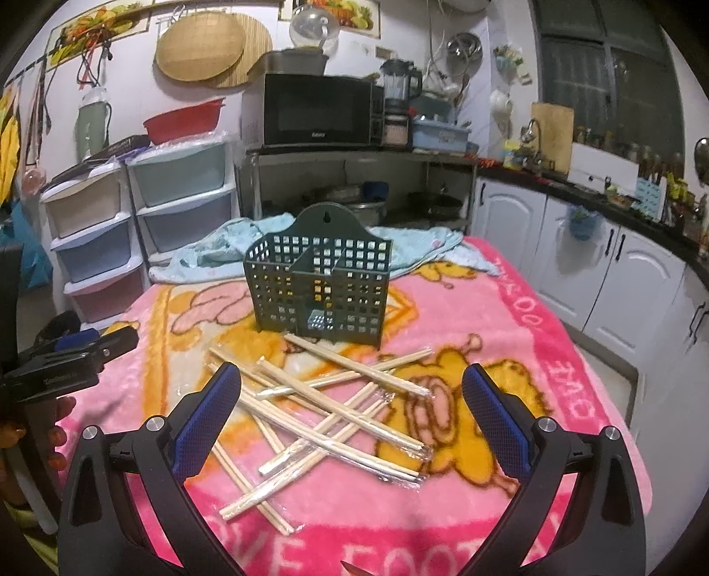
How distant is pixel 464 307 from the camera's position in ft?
1.380

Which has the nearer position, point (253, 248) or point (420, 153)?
point (253, 248)

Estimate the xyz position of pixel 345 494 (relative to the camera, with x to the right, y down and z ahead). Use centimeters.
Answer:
(-0.5, 16.9, 18.0)

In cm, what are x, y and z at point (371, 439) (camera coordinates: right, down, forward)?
(1.8, 14.1, 23.0)

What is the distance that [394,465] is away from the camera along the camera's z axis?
0.194 meters

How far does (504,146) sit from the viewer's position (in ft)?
4.894

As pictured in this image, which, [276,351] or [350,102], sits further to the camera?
[350,102]

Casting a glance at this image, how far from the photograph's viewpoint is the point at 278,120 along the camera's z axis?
70.7 centimetres

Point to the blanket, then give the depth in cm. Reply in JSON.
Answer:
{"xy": [487, 309], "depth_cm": 41.3}

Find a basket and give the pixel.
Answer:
[319, 289]

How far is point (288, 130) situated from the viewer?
740 mm

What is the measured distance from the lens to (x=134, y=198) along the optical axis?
614 millimetres

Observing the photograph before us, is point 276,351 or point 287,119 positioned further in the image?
point 287,119

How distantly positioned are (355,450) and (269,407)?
9.5 cm

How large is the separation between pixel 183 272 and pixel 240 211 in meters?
0.438

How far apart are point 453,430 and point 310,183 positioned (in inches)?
48.51

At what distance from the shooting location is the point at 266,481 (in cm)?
17.9

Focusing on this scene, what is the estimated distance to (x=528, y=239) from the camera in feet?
3.874

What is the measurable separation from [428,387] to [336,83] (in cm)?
93.2
